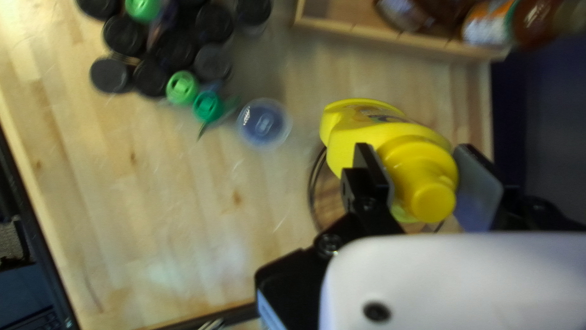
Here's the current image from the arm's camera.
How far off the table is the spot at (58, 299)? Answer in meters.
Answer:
0.000 m
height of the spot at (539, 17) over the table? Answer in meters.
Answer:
0.211 m
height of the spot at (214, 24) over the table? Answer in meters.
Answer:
0.107 m
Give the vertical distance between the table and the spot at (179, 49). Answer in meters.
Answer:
0.107 m
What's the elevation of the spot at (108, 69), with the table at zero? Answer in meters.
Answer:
0.112 m
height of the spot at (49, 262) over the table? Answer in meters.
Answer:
0.000 m
